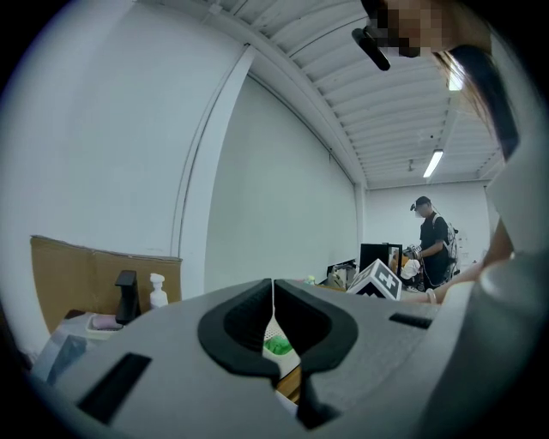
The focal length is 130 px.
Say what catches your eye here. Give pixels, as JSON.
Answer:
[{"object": "green towel", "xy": [278, 345]}, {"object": "person", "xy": [433, 249]}]

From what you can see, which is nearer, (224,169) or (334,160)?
(224,169)

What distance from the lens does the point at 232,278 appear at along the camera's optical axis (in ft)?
2.445

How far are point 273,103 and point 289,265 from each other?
1.670 meters

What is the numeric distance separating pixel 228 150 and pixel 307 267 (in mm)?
1344

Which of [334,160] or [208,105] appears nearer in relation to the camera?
[208,105]

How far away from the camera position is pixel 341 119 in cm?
174.4

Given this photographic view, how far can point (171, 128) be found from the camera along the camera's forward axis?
1.252 ft

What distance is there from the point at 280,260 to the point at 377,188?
4464mm

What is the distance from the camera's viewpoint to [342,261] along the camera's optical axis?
2.260 meters

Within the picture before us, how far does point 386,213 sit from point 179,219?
16.370 feet

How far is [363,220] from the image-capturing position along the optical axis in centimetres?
313.8

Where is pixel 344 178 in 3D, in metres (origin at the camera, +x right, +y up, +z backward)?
(1.612, 0.883, -2.693)

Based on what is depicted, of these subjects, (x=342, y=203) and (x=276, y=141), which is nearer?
(x=276, y=141)

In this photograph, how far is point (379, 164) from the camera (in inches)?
108.12

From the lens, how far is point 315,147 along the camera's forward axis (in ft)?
5.593

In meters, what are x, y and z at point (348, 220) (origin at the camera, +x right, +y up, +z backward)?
(1.685, -0.085, -2.688)

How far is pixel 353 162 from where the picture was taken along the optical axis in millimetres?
2612
